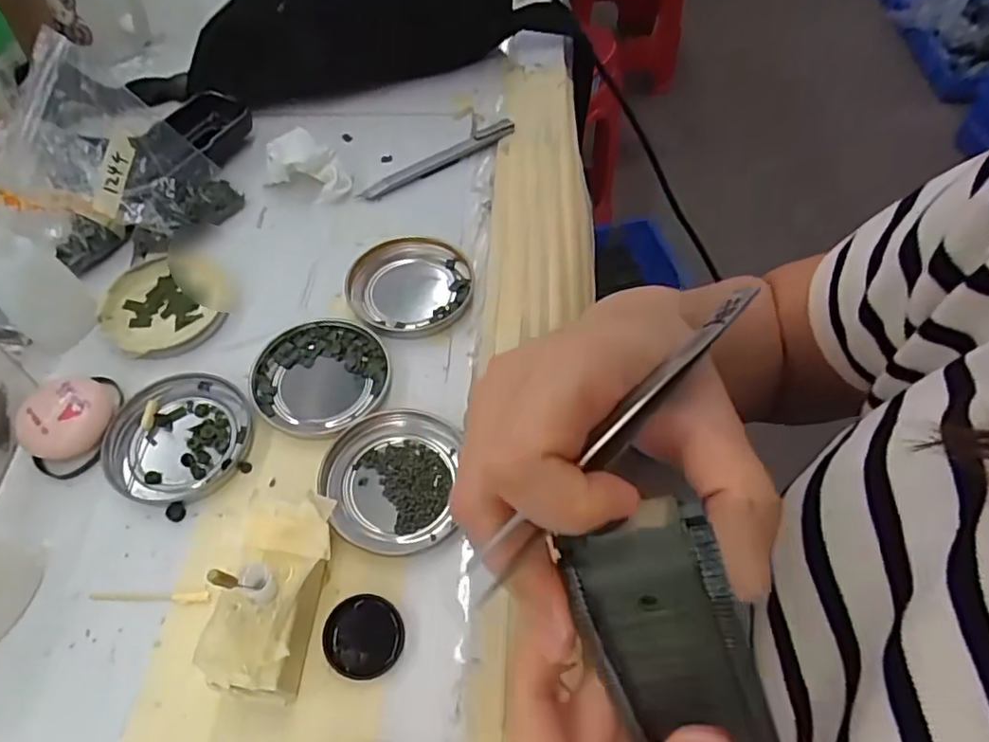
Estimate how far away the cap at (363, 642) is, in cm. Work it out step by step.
Endpoints: (363, 593), (363, 681)
True size ≈ 4.0 cm
Size in the image = 681 − 593 = 88 px
Focal length ≈ 590 px
Depth = focal length × true size ÷ size in the image = 590 × 4.0 ÷ 88 = 26.8 cm
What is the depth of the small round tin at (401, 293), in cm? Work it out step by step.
Endpoints: (344, 287), (473, 287)
True size ≈ 8.1 cm
Size in the image = 473 − 344 = 129 px
Depth = focal length × true size ÷ size in the image = 590 × 8.1 ÷ 129 = 37.0 cm
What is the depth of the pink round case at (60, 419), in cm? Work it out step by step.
Endpoints: (15, 415), (115, 414)
True size ≈ 5.5 cm
Size in the image = √((115 − 15)² + (415 − 414)²) = 100 px
Depth = focal length × true size ÷ size in the image = 590 × 5.5 ÷ 100 = 32.5 cm
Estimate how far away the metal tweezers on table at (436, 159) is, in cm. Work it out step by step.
Endpoints: (363, 199), (514, 123)
True size ≈ 12.5 cm
Size in the image = √((514 − 363)² + (199 − 123)²) = 169 px
Depth = focal length × true size ÷ size in the image = 590 × 12.5 ÷ 169 = 43.6 cm
